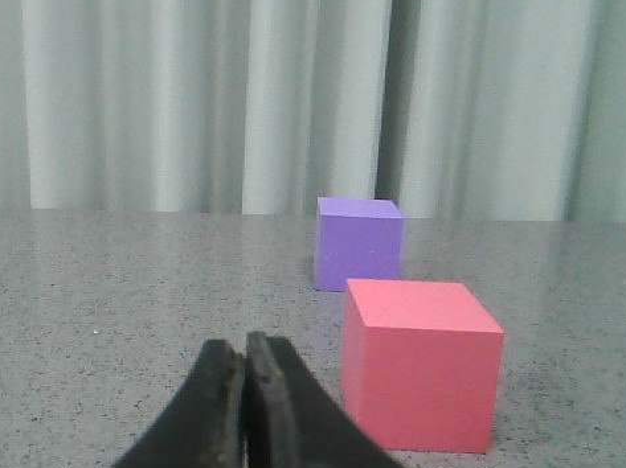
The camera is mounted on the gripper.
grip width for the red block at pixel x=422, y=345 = 7.3 cm
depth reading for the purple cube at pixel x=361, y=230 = 47.6 cm
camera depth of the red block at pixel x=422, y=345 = 28.3 cm
